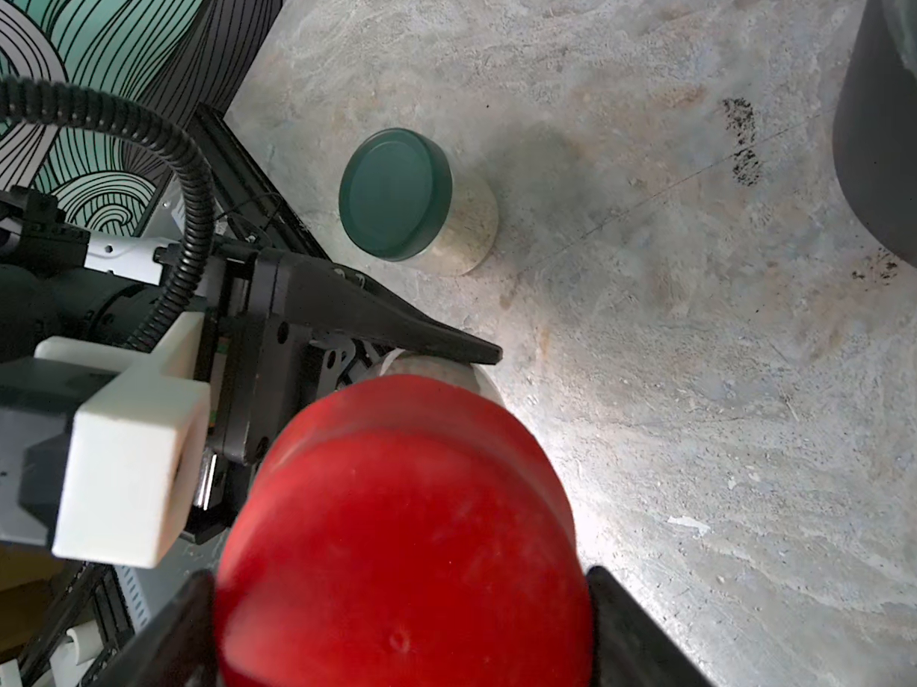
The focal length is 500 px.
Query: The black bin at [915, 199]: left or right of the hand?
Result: right
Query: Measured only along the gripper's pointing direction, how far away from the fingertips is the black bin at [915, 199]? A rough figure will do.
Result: about 15 cm
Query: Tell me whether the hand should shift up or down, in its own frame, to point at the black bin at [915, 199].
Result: up
